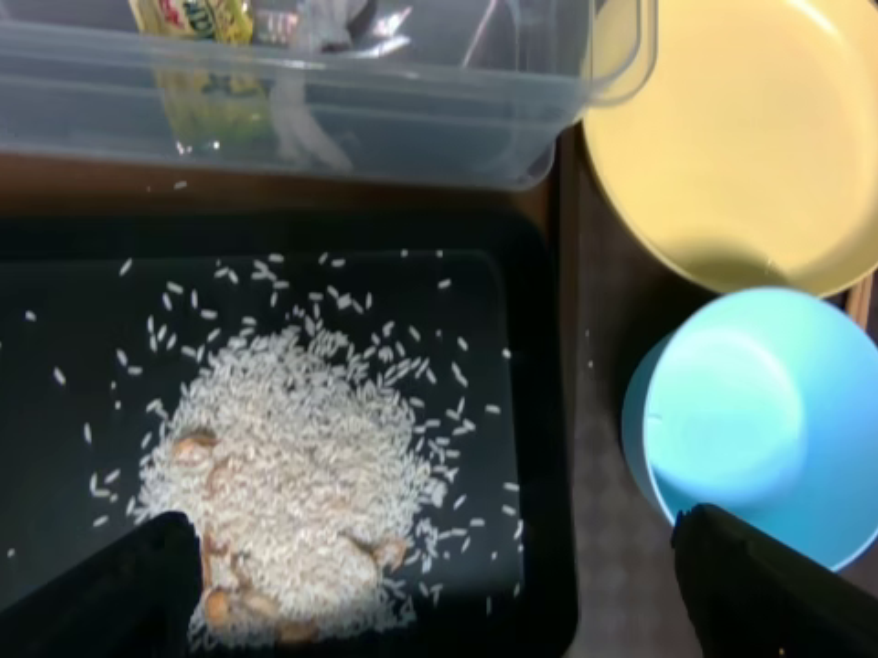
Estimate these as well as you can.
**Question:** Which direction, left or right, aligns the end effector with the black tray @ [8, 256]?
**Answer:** left

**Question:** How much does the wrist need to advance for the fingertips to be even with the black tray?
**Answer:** approx. 0.162 m

